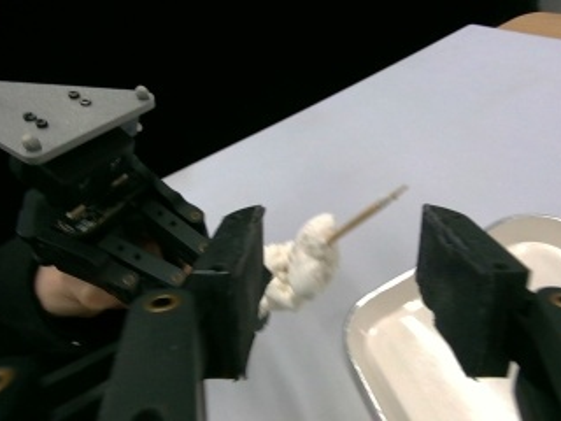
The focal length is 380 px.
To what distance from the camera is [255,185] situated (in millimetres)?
417

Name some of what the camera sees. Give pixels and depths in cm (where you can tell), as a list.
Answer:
- tray (414, 363): 20.3 cm
- lumps (298, 262)

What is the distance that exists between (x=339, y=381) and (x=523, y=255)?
0.136 m

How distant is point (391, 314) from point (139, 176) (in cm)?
18.1

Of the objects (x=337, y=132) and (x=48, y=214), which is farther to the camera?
(x=337, y=132)

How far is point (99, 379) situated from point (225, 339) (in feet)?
0.074

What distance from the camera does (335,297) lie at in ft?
0.859

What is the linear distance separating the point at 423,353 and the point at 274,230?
174mm

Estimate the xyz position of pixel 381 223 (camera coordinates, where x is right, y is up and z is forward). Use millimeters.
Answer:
(80, -10, 297)

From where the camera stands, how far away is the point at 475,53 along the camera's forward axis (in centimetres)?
44.5

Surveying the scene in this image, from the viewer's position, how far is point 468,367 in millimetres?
73

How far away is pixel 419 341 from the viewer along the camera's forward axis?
21.1 cm

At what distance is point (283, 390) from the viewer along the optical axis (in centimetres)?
22.7

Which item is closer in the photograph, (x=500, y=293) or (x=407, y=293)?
(x=500, y=293)

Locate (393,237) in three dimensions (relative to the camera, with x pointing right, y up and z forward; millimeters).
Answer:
(85, -20, 280)

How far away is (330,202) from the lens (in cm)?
34.2

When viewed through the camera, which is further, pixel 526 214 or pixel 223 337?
pixel 526 214

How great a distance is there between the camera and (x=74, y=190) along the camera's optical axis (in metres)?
0.213
